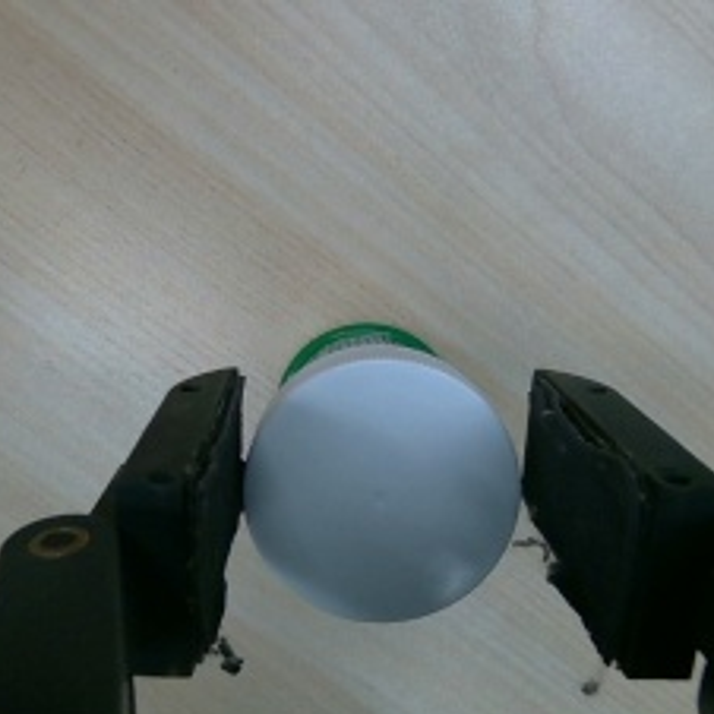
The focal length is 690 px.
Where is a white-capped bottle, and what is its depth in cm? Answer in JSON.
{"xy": [383, 481], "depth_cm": 8.3}
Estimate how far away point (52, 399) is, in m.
0.153
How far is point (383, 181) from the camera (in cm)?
14.4
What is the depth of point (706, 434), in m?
0.152
